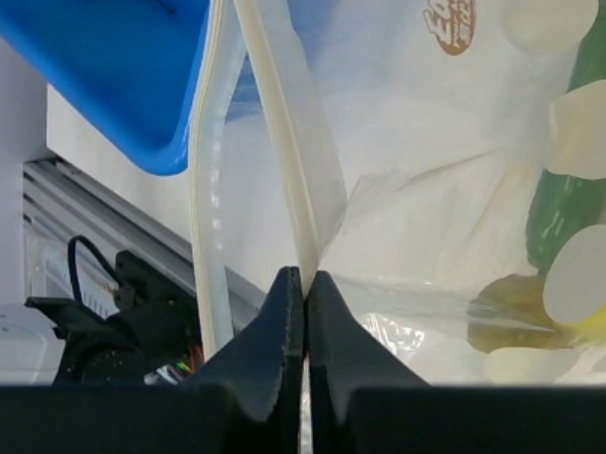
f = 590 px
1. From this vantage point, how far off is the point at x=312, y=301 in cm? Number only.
11.9
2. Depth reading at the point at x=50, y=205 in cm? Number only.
69.7
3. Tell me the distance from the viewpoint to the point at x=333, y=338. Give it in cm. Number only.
9.6
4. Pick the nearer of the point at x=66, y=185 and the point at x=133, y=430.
point at x=133, y=430
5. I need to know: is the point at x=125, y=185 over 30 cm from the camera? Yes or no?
yes
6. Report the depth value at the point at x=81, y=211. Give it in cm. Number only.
65.1
